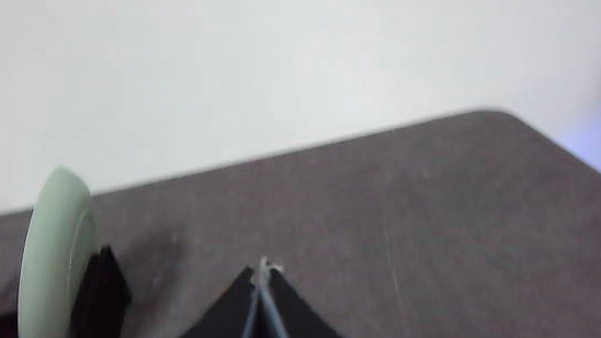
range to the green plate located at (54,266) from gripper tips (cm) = 31.9
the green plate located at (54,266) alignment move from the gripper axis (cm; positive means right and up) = -17.0, -13.6
